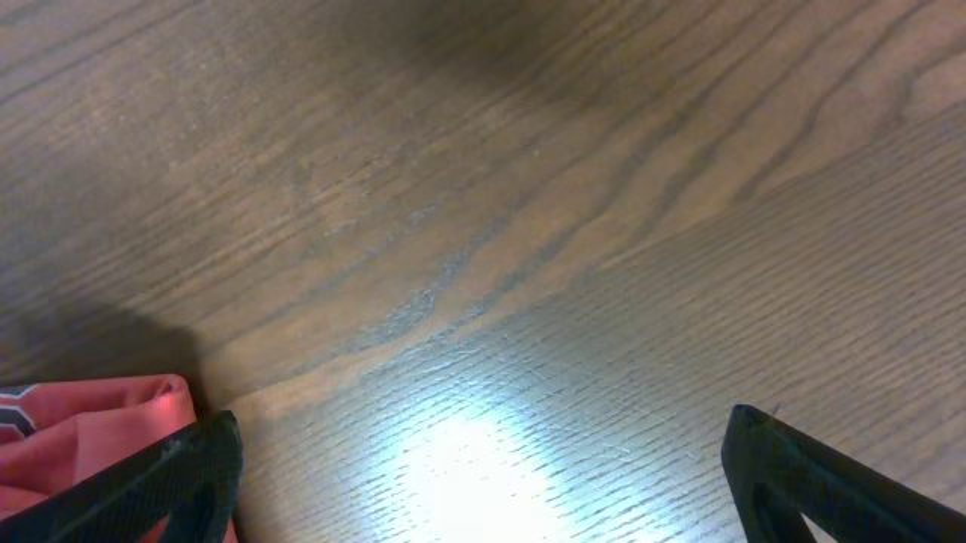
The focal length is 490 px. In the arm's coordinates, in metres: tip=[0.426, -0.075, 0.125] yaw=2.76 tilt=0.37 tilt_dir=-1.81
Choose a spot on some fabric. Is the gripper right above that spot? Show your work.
Fabric: pixel (76, 424)
Spot straight below the gripper: (494, 325)
Gap right in the picture ~ -0.197 m
Gap up in the picture ~ -0.050 m
Picture right, in the arm's axes = (cos(yaw), sin(yaw)) = (cos(2.76), sin(2.76)) = (-0.928, 0.372)
Picture up, in the arm's axes = (-sin(yaw), cos(yaw)) = (-0.372, -0.928)
Move = gap right * picture right + gap up * picture up = -0.197 * (-0.928, 0.372) + (-0.050) * (-0.372, -0.928) = (0.201, -0.027) m
Goal = tip + move = (0.426, -0.075) + (0.201, -0.027) = (0.627, -0.102) m
Distance to move = sqrt(0.201**2 + (-0.027)**2) = 0.203 m
Lined up (within 0.02 m)? 0.203 >= 0.02, so no
